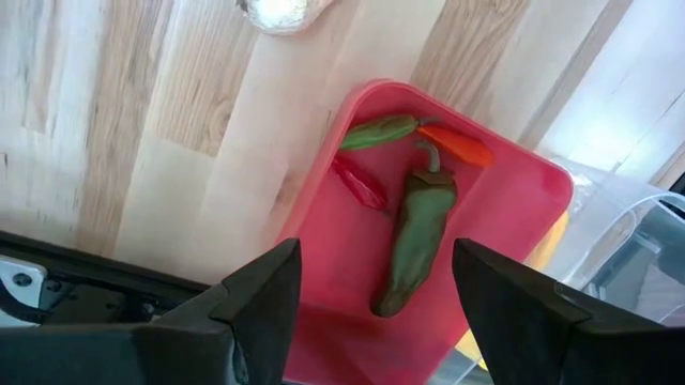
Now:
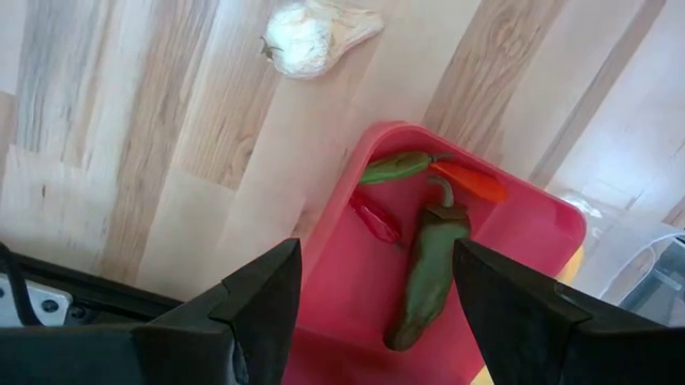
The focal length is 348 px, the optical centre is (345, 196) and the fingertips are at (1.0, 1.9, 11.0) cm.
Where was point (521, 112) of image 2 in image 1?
[512, 72]
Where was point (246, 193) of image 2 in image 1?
[226, 159]
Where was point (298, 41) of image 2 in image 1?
out of view
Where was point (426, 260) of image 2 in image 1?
[412, 226]
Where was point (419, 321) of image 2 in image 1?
[405, 287]
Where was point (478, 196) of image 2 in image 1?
[466, 160]
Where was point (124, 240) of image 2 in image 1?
[99, 211]
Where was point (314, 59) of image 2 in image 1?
[293, 11]
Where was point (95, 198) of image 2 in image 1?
[64, 167]
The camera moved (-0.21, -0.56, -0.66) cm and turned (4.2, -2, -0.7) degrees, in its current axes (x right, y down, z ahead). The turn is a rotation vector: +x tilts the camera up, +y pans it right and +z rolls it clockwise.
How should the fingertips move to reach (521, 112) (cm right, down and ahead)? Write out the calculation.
Match in image 1: (512, 72)
Lens distortion: small
Corrected for the turn = (512, 72) rotated by (-4.2, 2, 0.7) degrees = (524, 100)
Disparity in y = 100 - 112 = -12 px
Pixels from centre = 100 - 196 = -96 px
Depth = (focal length * move down - pixels from centre * move ahead) / disparity = (348 * (-0.56) - (-96) * (-0.66)) / (-12) = (-194.88 - 63.36) / (-12) = -258.24 / (-12) = 21.5 cm
Right of the camera = (x - centre x) * depth / focal length = (521 - 345) * 21.5 / 348 = 10.9 cm
Down from the camera = (y - centre y) * depth / focal length = (112 - 196) * 21.5 / 348 = -5.2 cm
Offset = (right, down, depth) - fingertips = (10.9, -5.2, 21.5) - (1.0, 1.9, 11.0) = (9.9, -7.1, 10.5) cm
Would closing now pinch that exact spot? no
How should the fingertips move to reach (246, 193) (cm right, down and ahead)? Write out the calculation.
Match in image 1: (226, 159)
Lens distortion: small
Corrected for the turn = (226, 159) rotated by (-4.2, 2, 0.7) degrees = (240, 184)
Disparity in y = 184 - 193 = -9 px, too small to triangulate
Estimated depth ~ 22.8 cm
Right of the camera = (x - centre x) * depth / focal length = (246 - 345) * 22.8 / 348 = -6.5 cm
Down from the camera = (y - centre y) * depth / focal length = (193 - 196) * 22.8 / 348 = -0.2 cm
Offset = (right, down, depth) - fingertips = (-6.5, -0.2, 22.8) - (1.0, 1.9, 11.0) = (-7.5, -2.1, 11.8) cm
Would closing now pinch that exact spot? no
